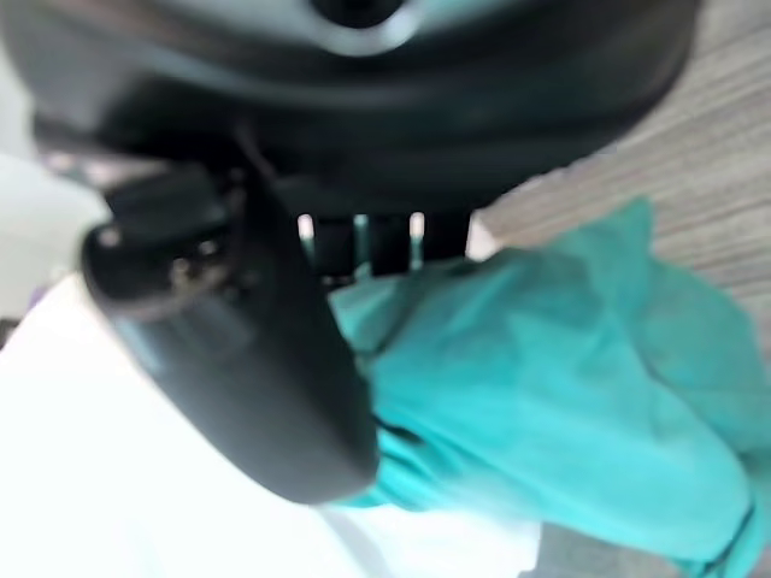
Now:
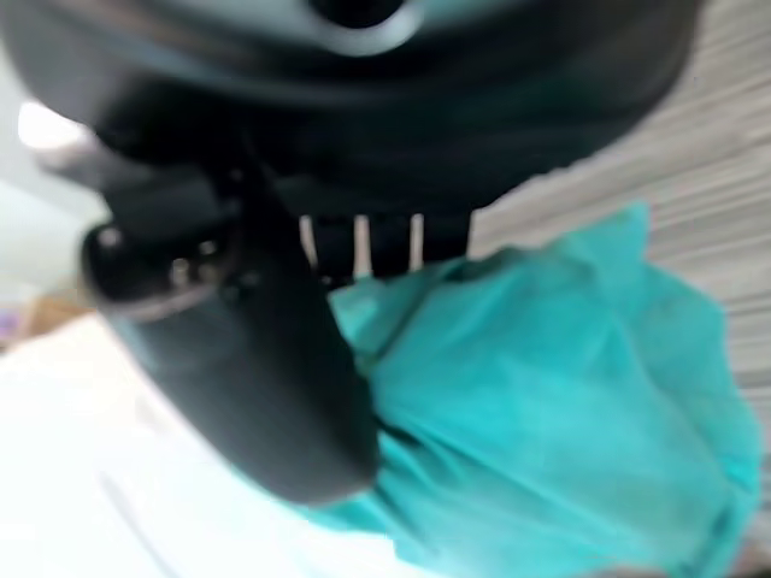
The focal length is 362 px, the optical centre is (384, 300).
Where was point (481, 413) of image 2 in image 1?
moved
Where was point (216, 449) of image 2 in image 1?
on the gripper
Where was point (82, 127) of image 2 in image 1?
moved
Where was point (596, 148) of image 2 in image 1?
on the gripper
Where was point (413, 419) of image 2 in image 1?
moved
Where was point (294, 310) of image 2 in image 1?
on the gripper
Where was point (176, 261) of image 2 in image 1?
on the gripper
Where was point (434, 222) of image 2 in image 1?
on the gripper
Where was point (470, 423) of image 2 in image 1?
moved
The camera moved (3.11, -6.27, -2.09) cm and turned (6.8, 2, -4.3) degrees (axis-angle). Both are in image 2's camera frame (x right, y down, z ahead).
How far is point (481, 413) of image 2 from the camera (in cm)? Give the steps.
Match in image 1: it moved, so can't triangulate
Depth ~ 10.6 cm
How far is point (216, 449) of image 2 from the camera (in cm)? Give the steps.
Match in image 1: it moves with the camera, so can't triangulate
Depth ~ 7.1 cm
